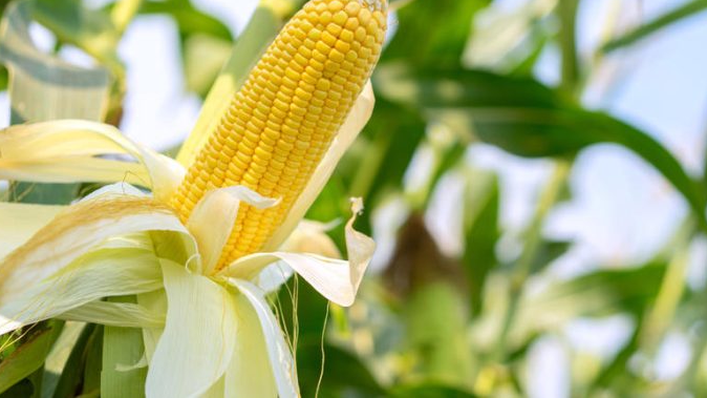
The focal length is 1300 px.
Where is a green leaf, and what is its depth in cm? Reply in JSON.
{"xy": [522, 118], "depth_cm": 106.7}
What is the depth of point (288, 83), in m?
0.711
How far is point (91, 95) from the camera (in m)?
0.855
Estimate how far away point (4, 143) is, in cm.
70.1
